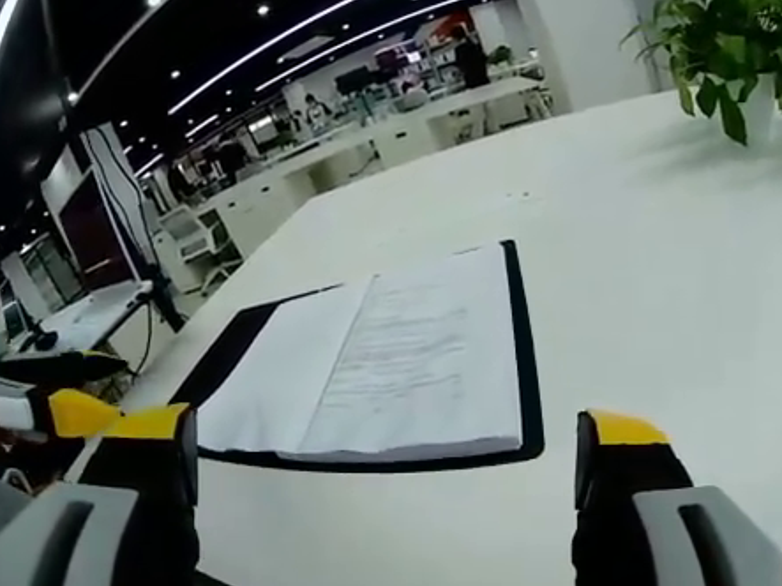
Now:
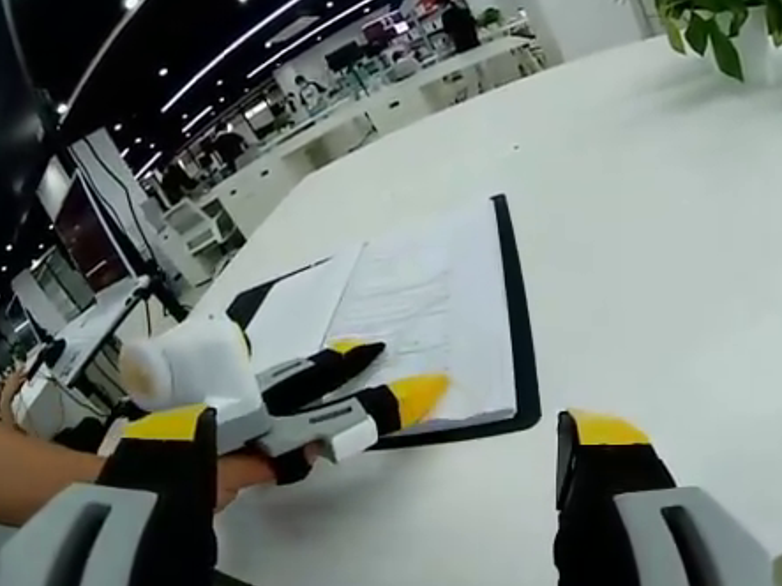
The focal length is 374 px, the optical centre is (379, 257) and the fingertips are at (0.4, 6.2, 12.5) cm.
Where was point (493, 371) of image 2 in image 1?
[501, 405]
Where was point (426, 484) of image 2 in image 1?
[434, 507]
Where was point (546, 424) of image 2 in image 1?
[549, 454]
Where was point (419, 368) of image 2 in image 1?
[429, 398]
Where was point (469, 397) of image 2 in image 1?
[478, 425]
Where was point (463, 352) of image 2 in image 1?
[472, 386]
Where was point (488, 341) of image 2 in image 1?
[496, 377]
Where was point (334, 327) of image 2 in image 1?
[345, 354]
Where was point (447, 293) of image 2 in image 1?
[458, 331]
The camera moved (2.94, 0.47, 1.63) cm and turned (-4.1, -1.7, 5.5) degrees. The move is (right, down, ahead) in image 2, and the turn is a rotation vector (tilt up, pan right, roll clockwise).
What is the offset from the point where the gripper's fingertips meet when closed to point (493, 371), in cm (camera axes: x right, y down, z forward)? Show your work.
In image 1: (501, 405)
Lens distortion: too large to triangulate
Estimated depth ~ 23.3 cm
Right of the camera ~ 7.6 cm
Down from the camera ~ 7.6 cm
Offset = (right, down, depth) - fingertips = (7.6, 7.6, 23.3) - (0.4, 6.2, 12.5) = (7.2, 1.4, 10.8) cm
Between the fingers? no
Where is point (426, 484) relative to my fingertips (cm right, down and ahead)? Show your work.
In image 1: (434, 507)
Lens distortion: too large to triangulate
Estimated depth ~ 19.9 cm
Right of the camera ~ 2.9 cm
Down from the camera ~ 14.1 cm
Offset = (right, down, depth) - fingertips = (2.9, 14.1, 19.9) - (0.4, 6.2, 12.5) = (2.5, 7.9, 7.4) cm
Between the fingers? no
